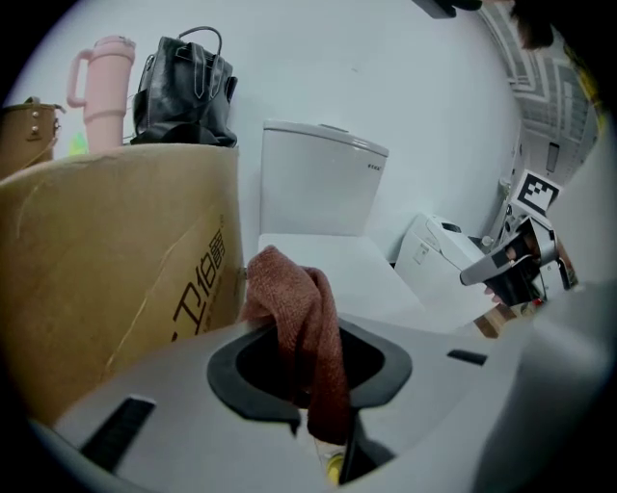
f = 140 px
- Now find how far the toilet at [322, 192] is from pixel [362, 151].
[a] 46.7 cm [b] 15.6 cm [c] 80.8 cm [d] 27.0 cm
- [b] 15.6 cm
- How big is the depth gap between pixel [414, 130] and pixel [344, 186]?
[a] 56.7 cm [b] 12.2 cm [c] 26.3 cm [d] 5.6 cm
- [b] 12.2 cm
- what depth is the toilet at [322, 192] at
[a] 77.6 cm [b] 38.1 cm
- [b] 38.1 cm
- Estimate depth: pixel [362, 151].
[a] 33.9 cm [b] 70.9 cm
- [a] 33.9 cm
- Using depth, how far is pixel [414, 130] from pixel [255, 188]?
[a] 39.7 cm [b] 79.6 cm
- [b] 79.6 cm
